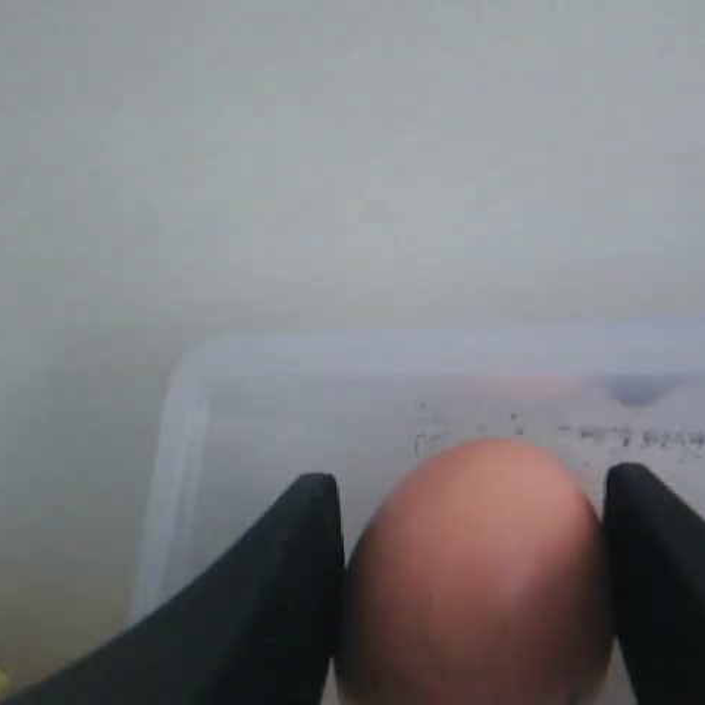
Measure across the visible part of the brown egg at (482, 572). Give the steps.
Actual span ≈ 3.7 cm
Edges: (348, 572), (605, 572)
Span in pixels = 605 - 348 = 257 px
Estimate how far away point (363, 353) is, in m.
0.169
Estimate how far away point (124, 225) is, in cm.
21.9
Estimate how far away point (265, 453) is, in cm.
17.8
